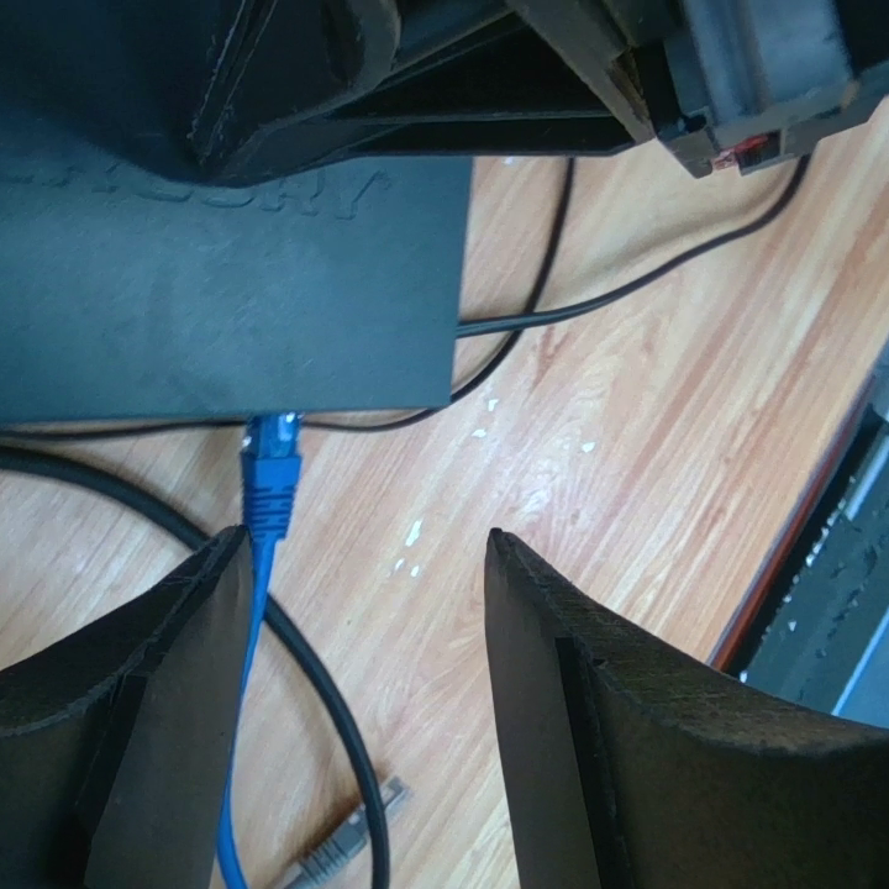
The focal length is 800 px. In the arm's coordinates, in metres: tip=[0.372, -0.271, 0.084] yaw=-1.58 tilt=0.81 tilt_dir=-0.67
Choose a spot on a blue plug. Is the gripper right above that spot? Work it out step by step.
Blue plug: pixel (269, 474)
Where the gripper would land: (251, 480)
Offset right in the image ≈ 0.004 m
Offset up in the image ≈ 0.001 m
Image right, in the arm's axes = (cos(yaw), sin(yaw)) = (cos(-1.58), sin(-1.58)) = (-0.009, -1.000)
Image up, in the arm's axes = (-sin(yaw), cos(yaw)) = (1.000, -0.009)
Move = offset right × image right + offset up × image up = 0.004 × (-0.009, -1.000) + 0.001 × (1.000, -0.009) = (0.001, -0.004) m
New position = tip + move = (0.372, -0.271) + (0.001, -0.004) = (0.373, -0.275) m
Distance to move = √(0.001² + (-0.004)²) = 0.004 m
Lined up (within 0.02 m)? 0.004 < 0.02, so yes
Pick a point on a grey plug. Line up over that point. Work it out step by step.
Grey plug: pixel (345, 843)
Where the gripper would land: (251, 480)
Offset right in the image ≈ 0.036 m
Offset up in the image ≈ -0.136 m
Image right, in the arm's axes = (cos(yaw), sin(yaw)) = (cos(-1.58), sin(-1.58)) = (-0.009, -1.000)
Image up, in the arm's axes = (-sin(yaw), cos(yaw)) = (1.000, -0.009)
Move = offset right × image right + offset up × image up = 0.036 × (-0.009, -1.000) + (-0.136) × (1.000, -0.009) = (-0.136, -0.035) m
New position = tip + move = (0.372, -0.271) + (-0.136, -0.035) = (0.236, -0.306) m
Distance to move = √((-0.136)² + (-0.035)²) = 0.140 m
Already lined up (within 0.02 m)? 0.140 ≥ 0.02, so no
